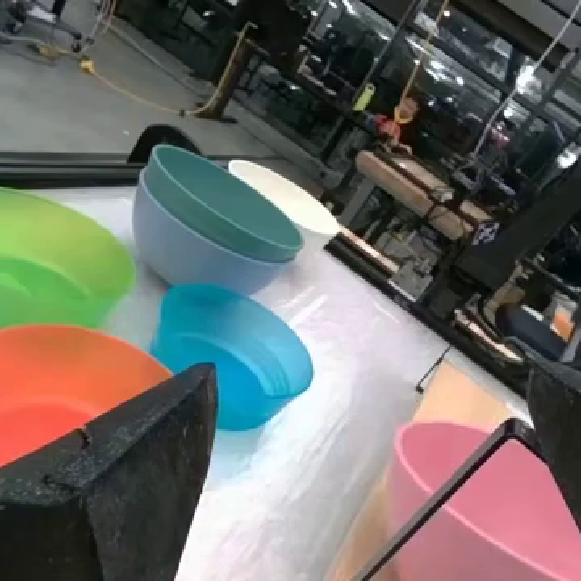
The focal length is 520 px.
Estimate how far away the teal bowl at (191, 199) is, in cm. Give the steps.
Physical size ≈ 12.7 cm
Edge pixels: (151, 163), (295, 254)
Size in pixels = sqrt((295 - 151)^2 + (254 - 163)^2) = 170 px
Distance = focal length * physical size / size in pixels = 520 * 12.7 / 170 = 38.8 cm
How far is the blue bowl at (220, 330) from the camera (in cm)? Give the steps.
Physical size ≈ 11.6 cm
Edge pixels: (174, 289), (281, 407)
Size in pixels = sqrt((281 - 174)^2 + (407 - 289)^2) = 159 px
Distance = focal length * physical size / size in pixels = 520 * 11.6 / 159 = 37.9 cm
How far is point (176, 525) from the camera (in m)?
0.084
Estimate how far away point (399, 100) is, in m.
3.485
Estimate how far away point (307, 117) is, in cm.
374.8
